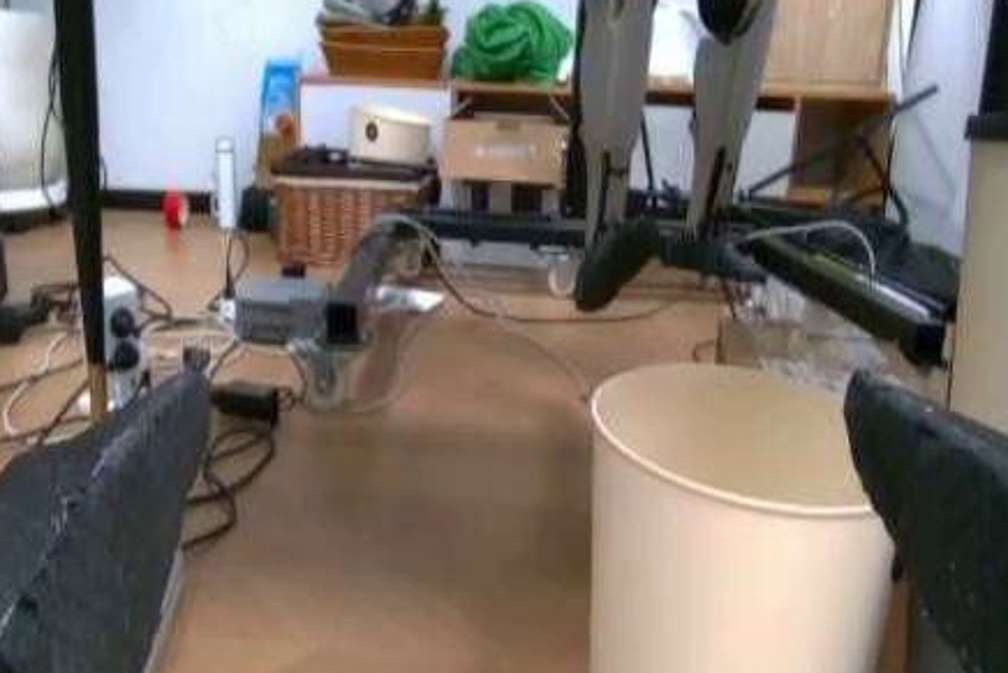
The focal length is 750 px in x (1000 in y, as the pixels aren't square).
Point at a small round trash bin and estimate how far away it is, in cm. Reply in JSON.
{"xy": [740, 537], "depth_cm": 45.2}
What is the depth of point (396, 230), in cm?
171.2
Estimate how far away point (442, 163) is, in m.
2.038
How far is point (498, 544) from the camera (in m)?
0.940
